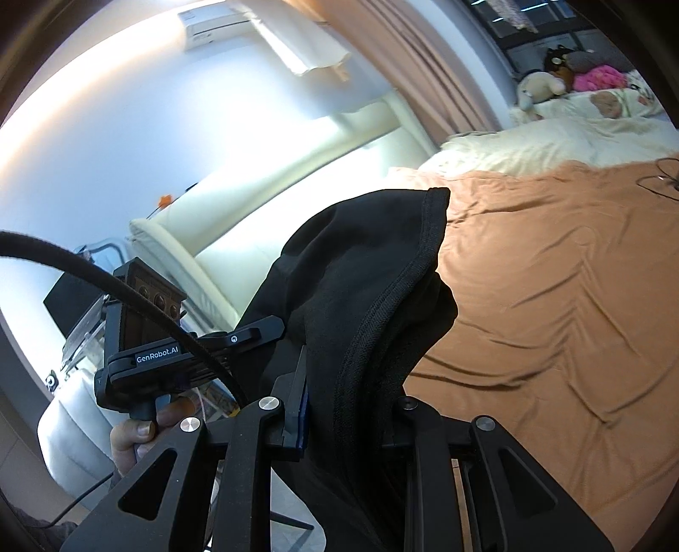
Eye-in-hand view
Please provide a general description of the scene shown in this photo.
The photo shows a bedroom in which a gripper holds a piece of black fabric in front of a bed with a wrinkled orange-brown cover. A second gripper device, held by a person's hand, is visible on the left. Plush toys rest near a window in the background, beside a beige curtain.
I need the actual distance from the wrinkled bed near x=552, y=297 to the point near x=365, y=297, not the on-screen one. In meters, please.
The wrinkled bed near x=552, y=297 and the point near x=365, y=297 are 0.448 metres apart.
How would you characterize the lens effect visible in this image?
Wide-angle, with fisheye distortion
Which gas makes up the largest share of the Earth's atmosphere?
Nitrogen
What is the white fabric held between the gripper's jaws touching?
The fabric held by the gripper is black, not white, and it is also touched by the second gripper on the left.
What depth would a depth sensor at the camera report for the point near x=255, y=229 (meters)?
The estimated depth of the point near x=255, y=229 from the camera is 1.035 metres.
